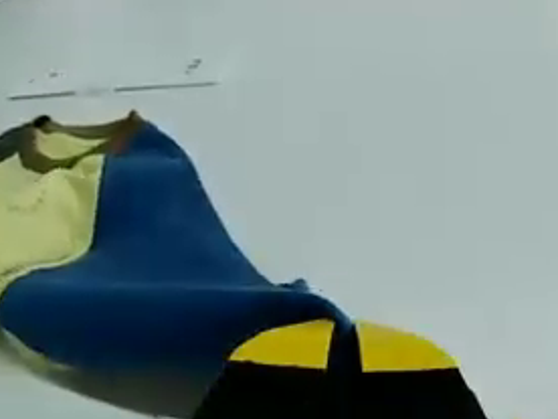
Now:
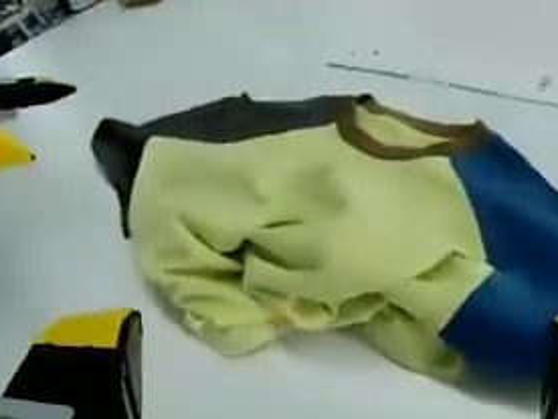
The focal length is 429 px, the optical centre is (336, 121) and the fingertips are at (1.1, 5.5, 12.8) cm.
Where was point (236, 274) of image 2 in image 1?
out of view
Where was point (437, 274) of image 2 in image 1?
[17, 275]
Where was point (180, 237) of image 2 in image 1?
out of view
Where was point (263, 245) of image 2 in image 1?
out of view
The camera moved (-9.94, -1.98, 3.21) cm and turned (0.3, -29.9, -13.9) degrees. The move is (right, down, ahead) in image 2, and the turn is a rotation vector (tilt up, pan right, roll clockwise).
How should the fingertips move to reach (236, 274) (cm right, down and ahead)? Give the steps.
Same point in image 1: out of view, so can't triangulate
Depth ~ 22.8 cm
Right of the camera ~ -5.6 cm
Down from the camera ~ 8.7 cm
Offset = (right, down, depth) - fingertips = (-5.6, 8.7, 22.8) - (1.1, 5.5, 12.8) = (-6.7, 3.2, 10.0) cm
Between the fingers? no
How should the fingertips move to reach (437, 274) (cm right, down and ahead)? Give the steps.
Same point in image 1: (17, 275)
Lens distortion: too large to triangulate
Depth ~ 18.6 cm
Right of the camera ~ 4.7 cm
Down from the camera ~ 7.1 cm
Offset = (right, down, depth) - fingertips = (4.7, 7.1, 18.6) - (1.1, 5.5, 12.8) = (3.6, 1.6, 5.8) cm
Between the fingers? no
